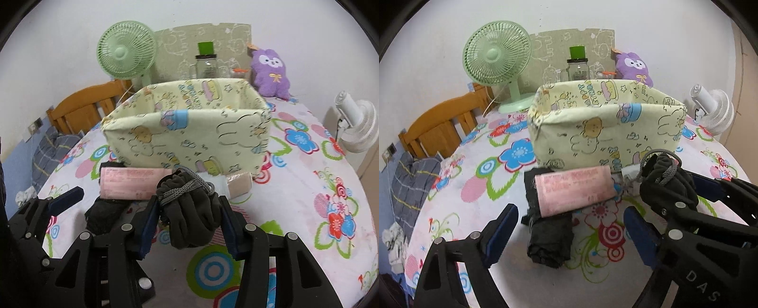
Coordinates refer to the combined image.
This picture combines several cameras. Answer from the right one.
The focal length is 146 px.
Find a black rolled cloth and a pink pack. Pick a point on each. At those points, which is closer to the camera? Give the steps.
Black rolled cloth: pixel (548, 239), depth ≈ 10.9 cm
Pink pack: pixel (575, 190), depth ≈ 14.2 cm
Compare the depths: 10.9 < 14.2
Closer: black rolled cloth
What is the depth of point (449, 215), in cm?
16.2
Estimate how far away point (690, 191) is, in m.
0.088
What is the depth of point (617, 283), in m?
0.095
